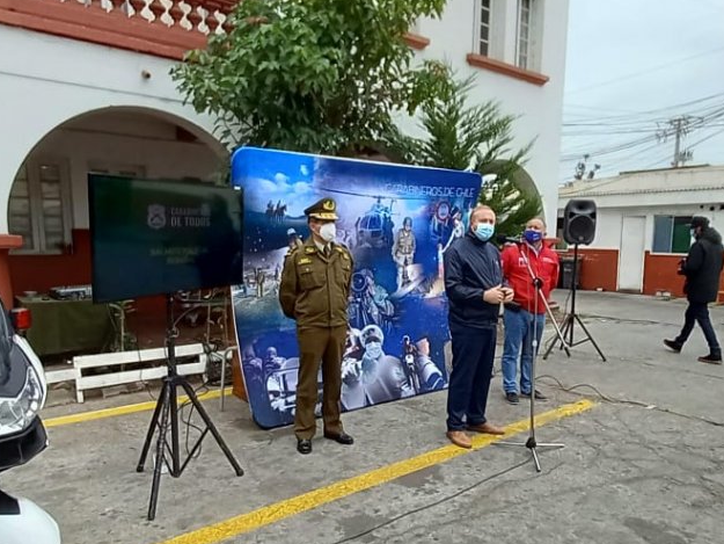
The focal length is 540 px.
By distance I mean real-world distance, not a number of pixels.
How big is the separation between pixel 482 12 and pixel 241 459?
8928mm

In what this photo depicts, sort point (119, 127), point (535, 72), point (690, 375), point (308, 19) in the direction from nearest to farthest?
point (308, 19), point (690, 375), point (119, 127), point (535, 72)

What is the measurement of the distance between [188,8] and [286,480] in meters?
5.47

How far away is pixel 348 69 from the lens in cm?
567

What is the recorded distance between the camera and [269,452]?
4156 millimetres

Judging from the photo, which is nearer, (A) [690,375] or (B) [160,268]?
(B) [160,268]

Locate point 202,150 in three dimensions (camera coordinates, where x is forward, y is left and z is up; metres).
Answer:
(9.17, 2.77, 2.10)

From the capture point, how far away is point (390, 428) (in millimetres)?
4744

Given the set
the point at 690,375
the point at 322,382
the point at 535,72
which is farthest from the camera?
the point at 535,72

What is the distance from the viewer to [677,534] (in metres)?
3.27

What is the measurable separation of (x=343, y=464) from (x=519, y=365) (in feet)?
8.71

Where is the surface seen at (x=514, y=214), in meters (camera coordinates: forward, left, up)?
(7.66, -2.11, 0.81)

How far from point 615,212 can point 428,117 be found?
1551 cm

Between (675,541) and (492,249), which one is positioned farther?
(492,249)

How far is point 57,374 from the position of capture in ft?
17.4

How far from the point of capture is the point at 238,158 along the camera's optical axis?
4.25 meters

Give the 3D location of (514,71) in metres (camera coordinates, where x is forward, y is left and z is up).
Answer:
(9.82, -2.72, 3.60)

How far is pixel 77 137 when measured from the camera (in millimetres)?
7896

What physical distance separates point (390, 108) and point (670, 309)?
9.80 m

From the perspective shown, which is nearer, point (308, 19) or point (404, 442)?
point (404, 442)

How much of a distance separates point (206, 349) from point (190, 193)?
2.60 meters

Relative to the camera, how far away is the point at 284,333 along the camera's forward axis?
472 cm

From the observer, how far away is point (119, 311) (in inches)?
240
